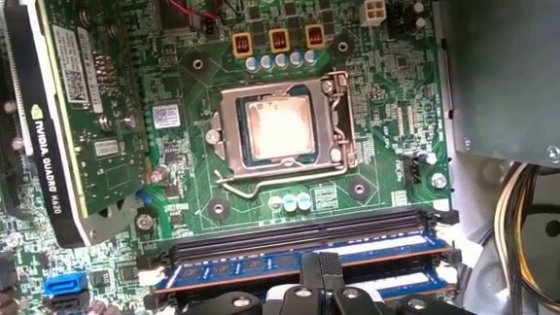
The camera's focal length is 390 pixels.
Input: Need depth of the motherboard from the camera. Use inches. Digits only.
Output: 7.7
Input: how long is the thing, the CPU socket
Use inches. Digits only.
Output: 2.8
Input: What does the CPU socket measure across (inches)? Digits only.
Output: 2.0
